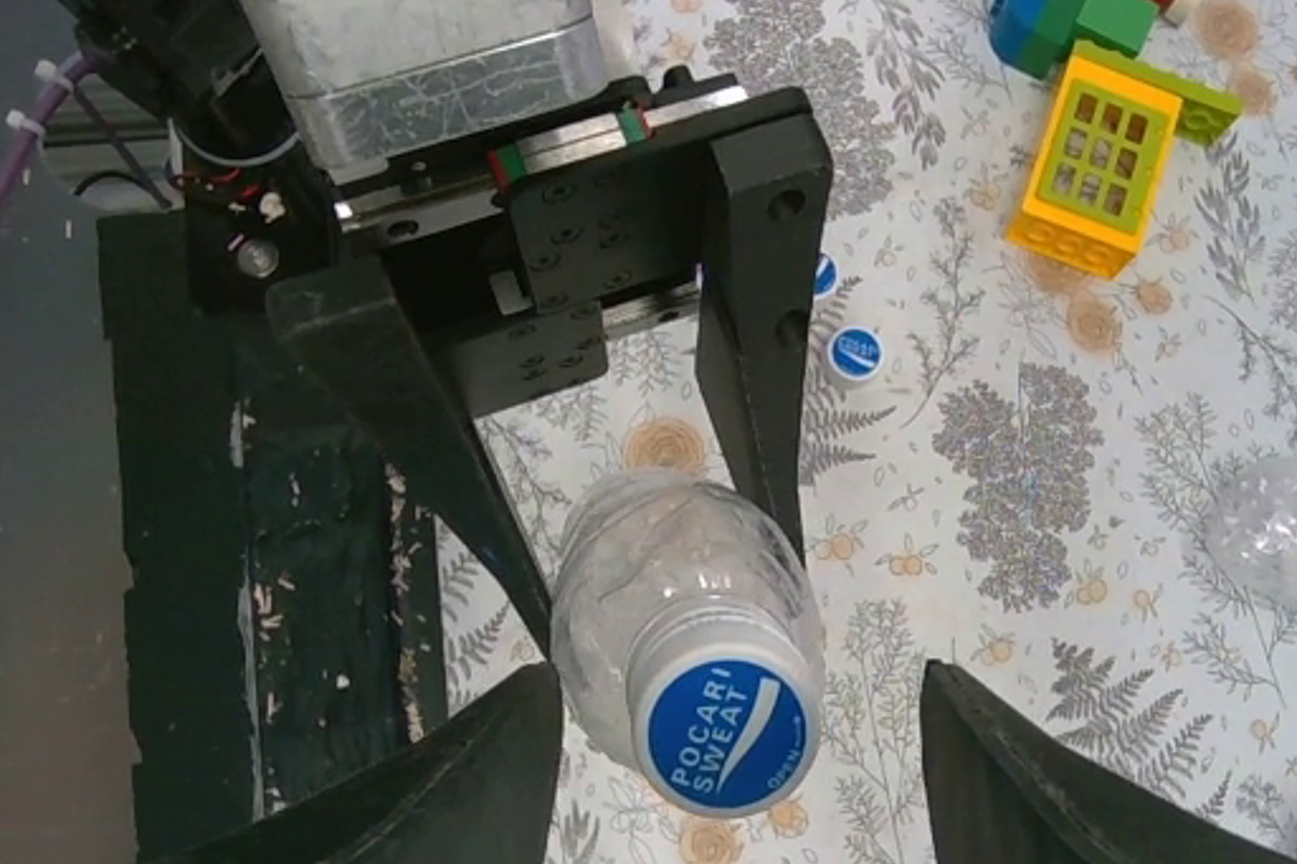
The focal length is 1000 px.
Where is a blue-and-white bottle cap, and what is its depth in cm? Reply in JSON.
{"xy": [725, 698], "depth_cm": 15.2}
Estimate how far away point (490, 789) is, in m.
0.105
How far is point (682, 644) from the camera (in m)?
0.155
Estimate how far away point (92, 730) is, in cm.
45.1
